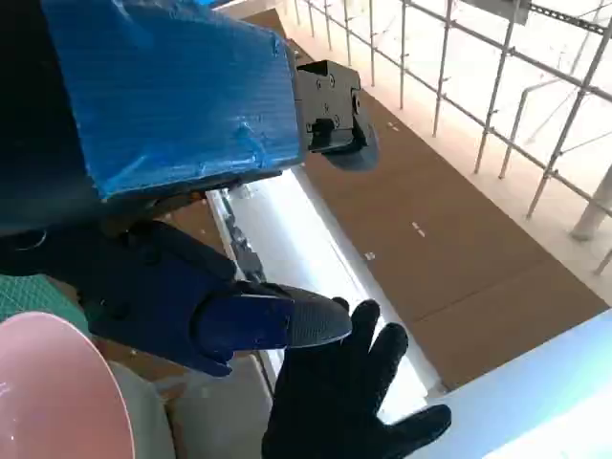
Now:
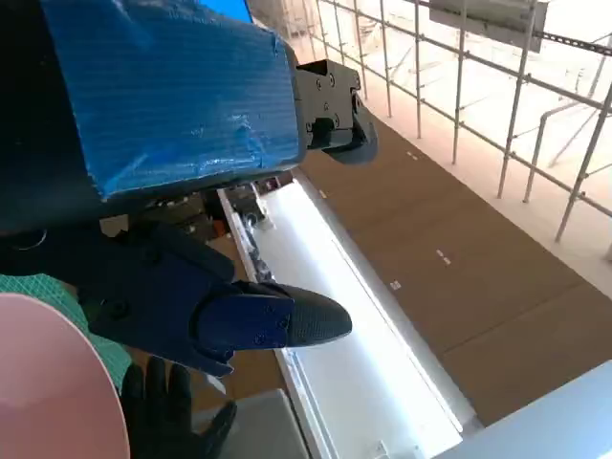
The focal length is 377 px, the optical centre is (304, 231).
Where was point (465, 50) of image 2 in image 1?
[452, 18]
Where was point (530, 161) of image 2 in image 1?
[508, 137]
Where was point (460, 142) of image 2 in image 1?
[441, 114]
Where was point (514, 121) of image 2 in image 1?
[496, 96]
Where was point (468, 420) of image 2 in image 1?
[433, 385]
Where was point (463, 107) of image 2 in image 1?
[446, 79]
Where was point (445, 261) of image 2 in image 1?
[419, 233]
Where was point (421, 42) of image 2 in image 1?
[408, 8]
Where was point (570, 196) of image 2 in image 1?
[543, 173]
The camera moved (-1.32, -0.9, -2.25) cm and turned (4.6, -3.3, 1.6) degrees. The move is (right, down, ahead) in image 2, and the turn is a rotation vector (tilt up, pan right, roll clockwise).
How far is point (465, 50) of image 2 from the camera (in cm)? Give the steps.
In image 1: (452, 18)
Lens distortion: small
Corrected for the turn = (452, 18) rotated by (-4.6, 3.3, -1.6) degrees = (465, 48)
Disparity in y = 48 - 50 = -2 px, too small to triangulate
Estimated depth ≈ 302.1 cm
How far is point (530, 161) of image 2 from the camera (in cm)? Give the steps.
In image 1: (508, 137)
Lens distortion: small
Corrected for the turn = (508, 137) rotated by (-4.6, 3.3, -1.6) degrees = (531, 160)
Disparity in x = 531 - 530 = 1 px, too small to triangulate
Estimated depth ≈ 286.3 cm
